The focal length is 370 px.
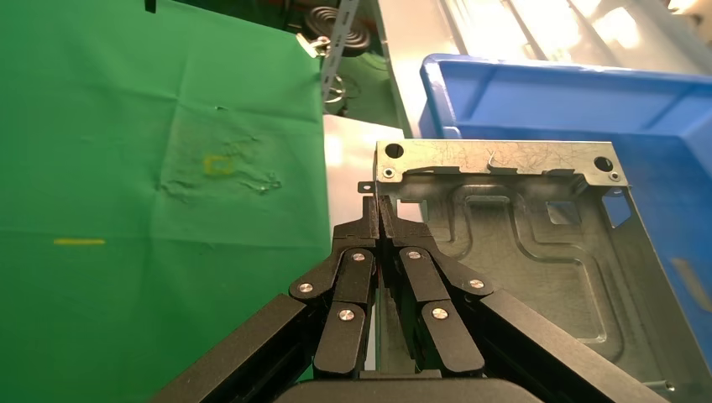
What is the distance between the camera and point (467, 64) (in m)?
0.346
